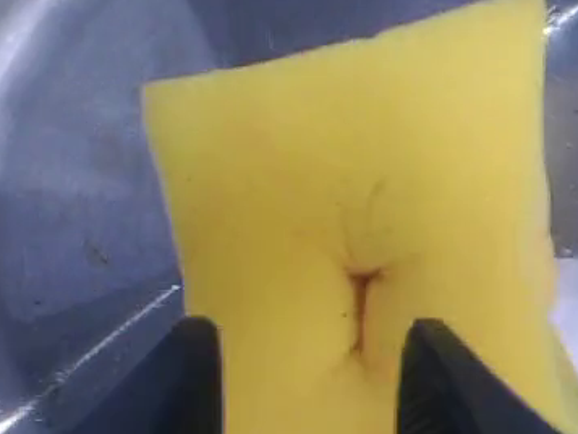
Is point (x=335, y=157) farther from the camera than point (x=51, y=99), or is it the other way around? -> point (x=51, y=99)
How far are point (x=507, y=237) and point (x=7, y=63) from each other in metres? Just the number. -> 0.187
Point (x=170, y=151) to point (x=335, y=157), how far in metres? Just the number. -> 0.043
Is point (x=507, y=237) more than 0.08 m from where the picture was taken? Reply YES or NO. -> YES.
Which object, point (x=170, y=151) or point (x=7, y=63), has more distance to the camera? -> point (x=7, y=63)
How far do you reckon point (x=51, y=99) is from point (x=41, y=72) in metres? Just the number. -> 0.010
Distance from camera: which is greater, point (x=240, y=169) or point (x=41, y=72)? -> point (x=41, y=72)
